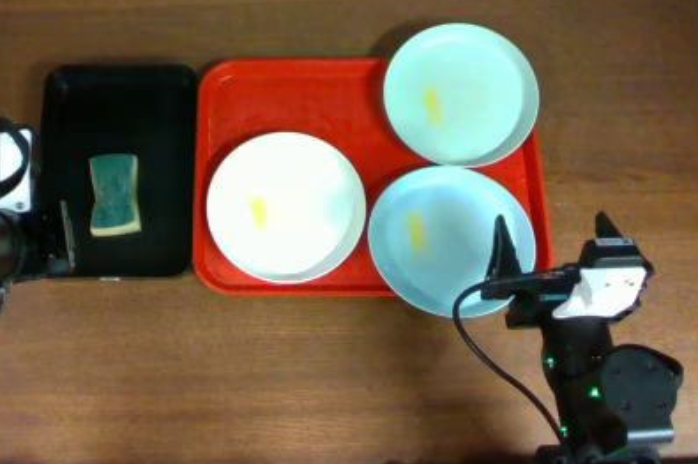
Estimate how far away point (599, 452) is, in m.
0.62
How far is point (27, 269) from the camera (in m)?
0.64
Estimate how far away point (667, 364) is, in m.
0.61
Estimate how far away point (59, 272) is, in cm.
64.8
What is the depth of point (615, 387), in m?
0.60
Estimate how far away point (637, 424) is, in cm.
58.6
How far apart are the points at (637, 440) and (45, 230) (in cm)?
47.5
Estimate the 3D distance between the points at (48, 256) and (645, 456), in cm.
50.8
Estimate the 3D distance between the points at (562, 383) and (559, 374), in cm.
1.1
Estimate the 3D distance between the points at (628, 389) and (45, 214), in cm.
46.7
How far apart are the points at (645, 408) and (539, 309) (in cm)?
13.1
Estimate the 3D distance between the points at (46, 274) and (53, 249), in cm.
2.1
